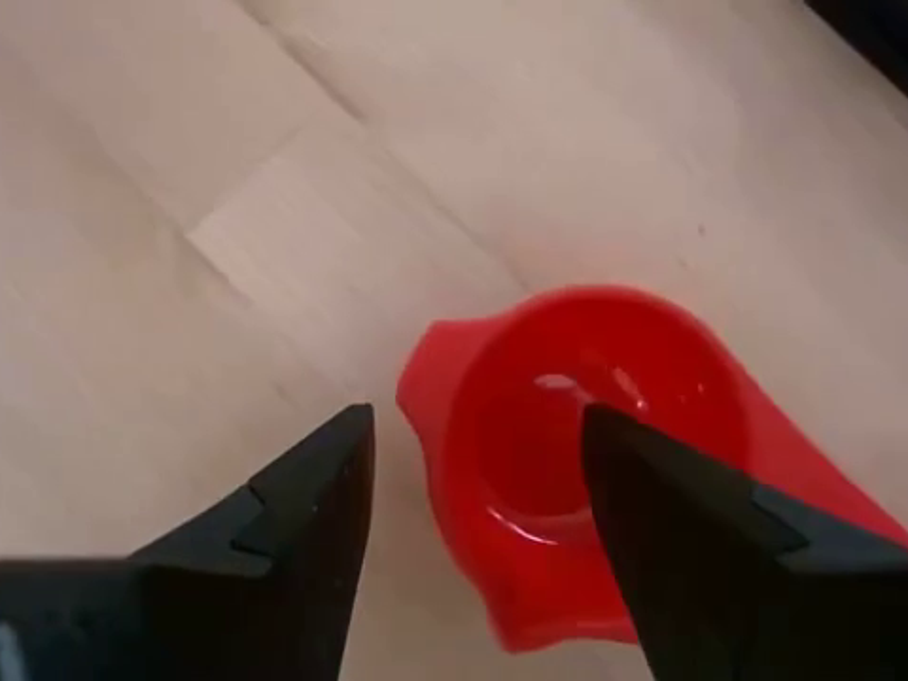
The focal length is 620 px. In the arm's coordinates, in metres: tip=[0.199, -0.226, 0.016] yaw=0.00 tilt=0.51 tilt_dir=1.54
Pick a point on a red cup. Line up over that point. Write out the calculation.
Red cup: at (530, 445)
Spot straight below the gripper: (473, 445)
Error right in the image ≈ 0.012 m
Error up in the image ≈ 0.000 m
Image right, in the arm's axes = (cos(yaw), sin(yaw)) = (cos(0.00), sin(0.00)) = (1.000, 0.000)
Image up, in the arm's axes = (-sin(yaw), cos(yaw)) = (0.000, 1.000)
Move = error right × image right + error up × image up = 0.012 × (1.000, 0.000) + 0.000 × (0.000, 1.000) = (0.012, 0.000) m
Goal = tip + move = (0.199, -0.226) + (0.012, 0.000) = (0.211, -0.226) m
Distance to move = √(0.012² + 0.000²) = 0.012 m
Already lined up (within 0.02 m)? 0.012 < 0.02, so yes
